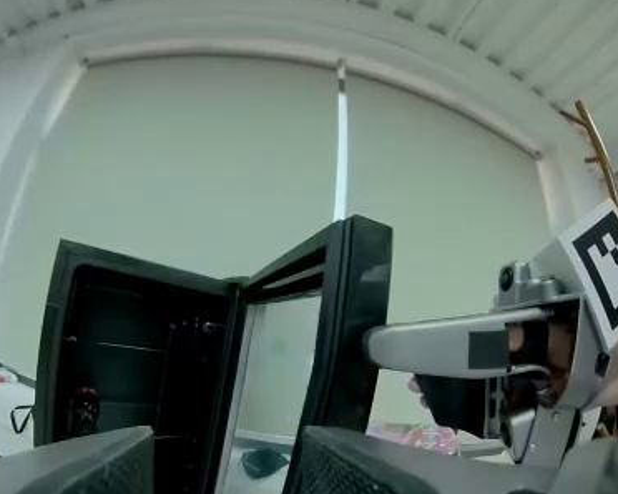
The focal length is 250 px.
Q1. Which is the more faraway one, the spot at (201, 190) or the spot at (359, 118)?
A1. The spot at (359, 118).

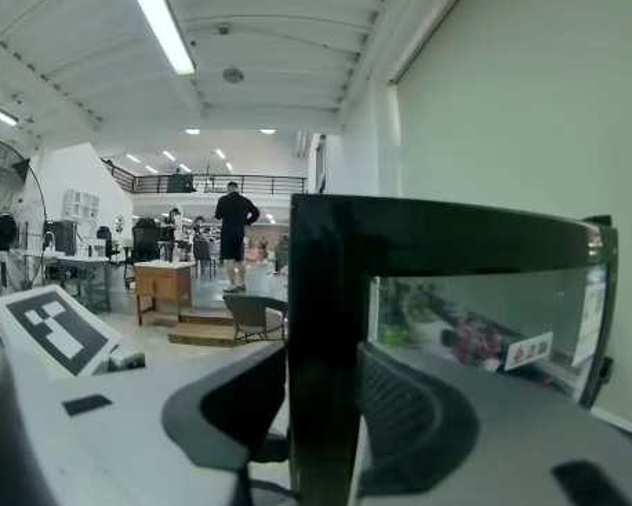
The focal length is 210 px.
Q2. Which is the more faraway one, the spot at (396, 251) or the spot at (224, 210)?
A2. The spot at (224, 210).

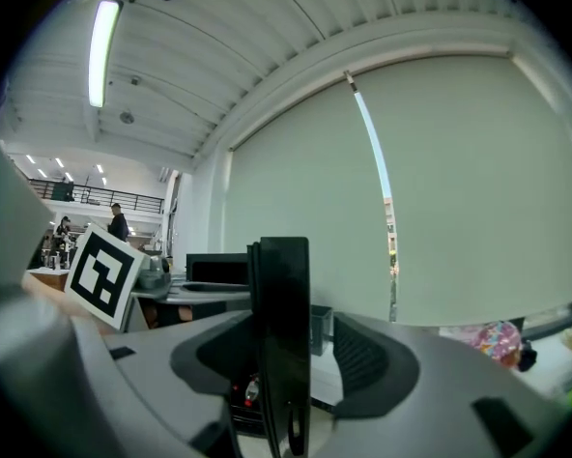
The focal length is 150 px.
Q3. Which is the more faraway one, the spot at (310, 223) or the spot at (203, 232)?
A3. The spot at (203, 232).

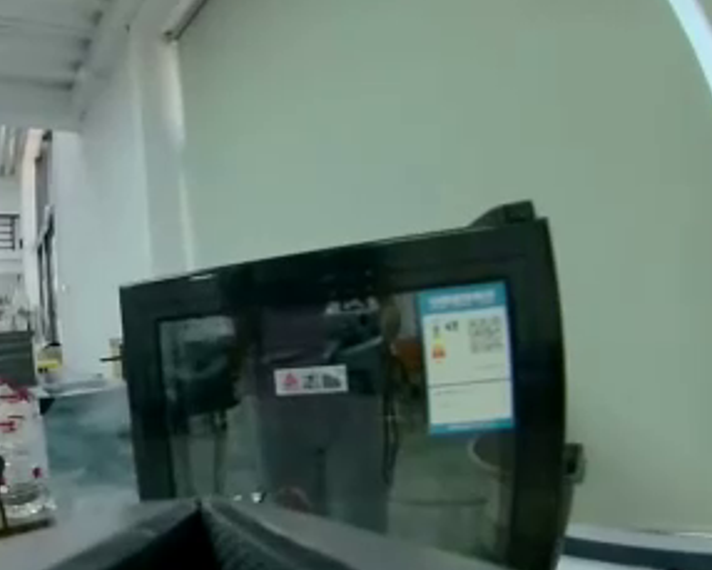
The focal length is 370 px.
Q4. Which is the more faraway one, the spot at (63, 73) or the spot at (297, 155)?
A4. The spot at (63, 73).

